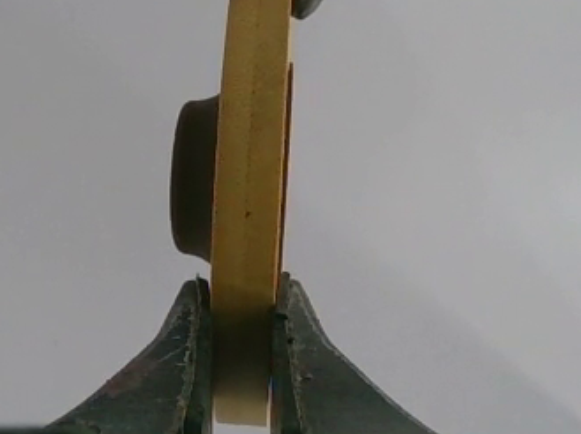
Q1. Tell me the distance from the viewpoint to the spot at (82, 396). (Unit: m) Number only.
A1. 0.718

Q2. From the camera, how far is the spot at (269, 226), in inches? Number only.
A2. 4.7

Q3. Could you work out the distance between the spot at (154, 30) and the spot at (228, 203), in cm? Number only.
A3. 55.5

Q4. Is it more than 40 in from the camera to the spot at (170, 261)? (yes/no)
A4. No

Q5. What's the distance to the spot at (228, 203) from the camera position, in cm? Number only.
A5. 11.9

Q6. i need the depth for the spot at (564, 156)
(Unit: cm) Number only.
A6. 71.0

